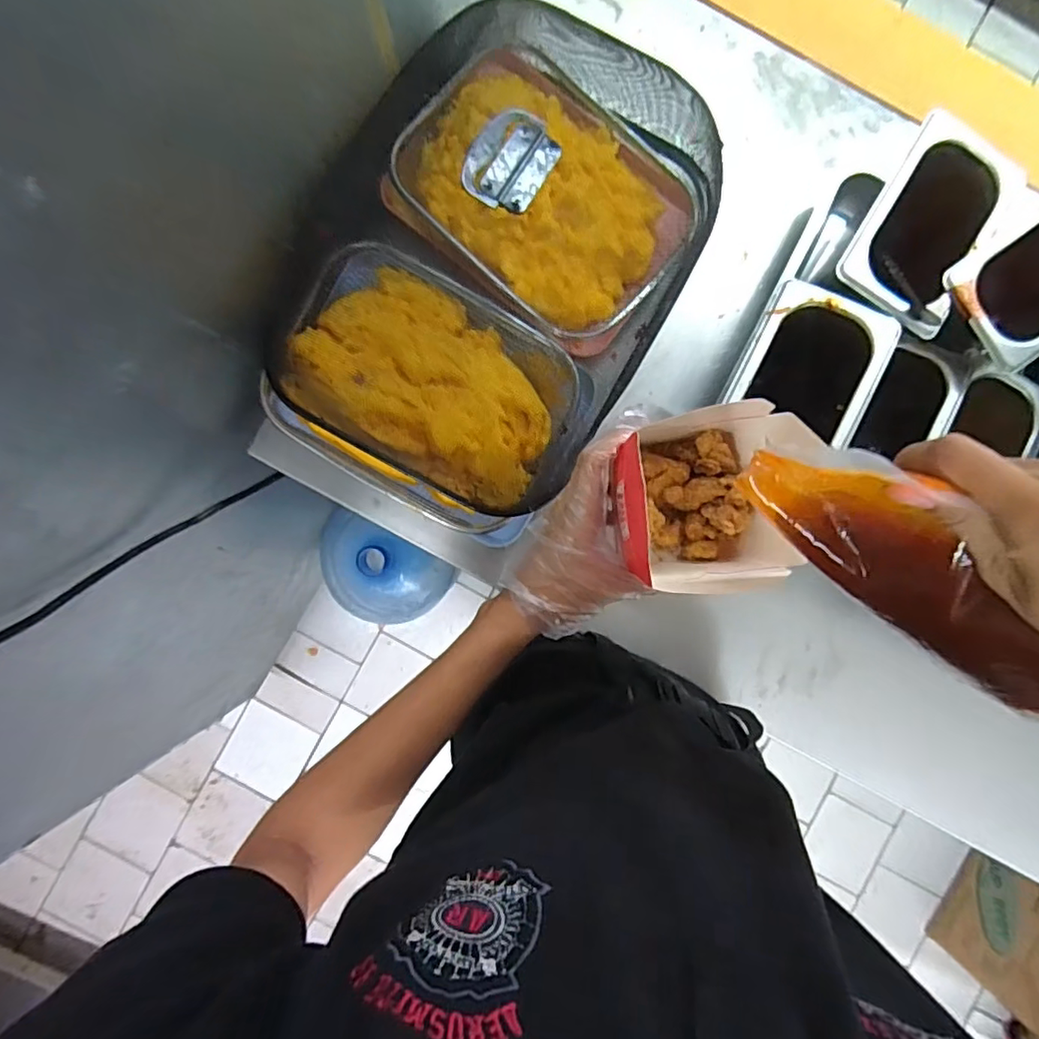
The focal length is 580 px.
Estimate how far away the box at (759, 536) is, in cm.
39.4
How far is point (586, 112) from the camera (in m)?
0.587
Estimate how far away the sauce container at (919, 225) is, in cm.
54.8
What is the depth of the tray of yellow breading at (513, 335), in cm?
60.0
